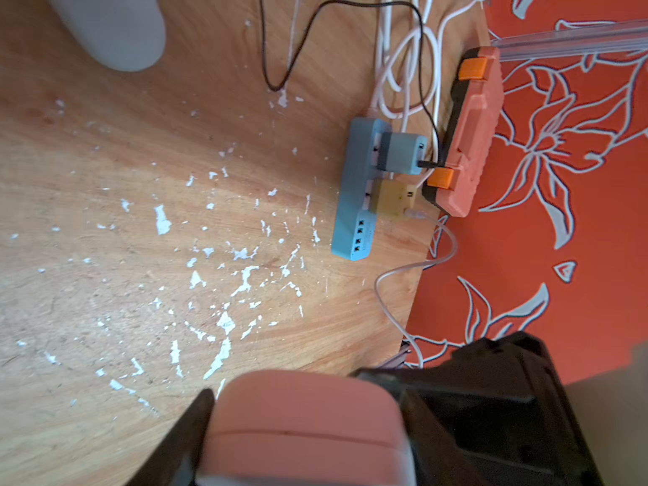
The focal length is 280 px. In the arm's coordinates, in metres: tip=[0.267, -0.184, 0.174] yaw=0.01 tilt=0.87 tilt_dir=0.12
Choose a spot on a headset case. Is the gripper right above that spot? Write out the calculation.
Headset case: at (304, 432)
Where the gripper would land: (129, 264)
Error right in the image ≈ -0.019 m, ignoring height (the point only appears right of the landing spot because of the viewpoint)
Error up in the image ≈ 0.020 m, ignoring height (the point only appears below the landing spot because of the viewpoint)
Image right, in the arm's axes = (cos(yaw), sin(yaw)) = (cos(0.01), sin(0.01)) = (1.000, 0.010)
Image up, in the arm's axes = (-sin(yaw), cos(yaw)) = (-0.010, 1.000)
Move = error right × image right + error up × image up = -0.019 × (1.000, 0.010) + 0.020 × (-0.010, 1.000) = (-0.019, 0.020) m
Target = tip + move = (0.267, -0.184) + (-0.019, 0.020) = (0.248, -0.164) m
Distance to move = √((-0.019)² + 0.020²) = 0.028 m
Lined up (within 0.02 m)? 0.028 ≥ 0.02, so no
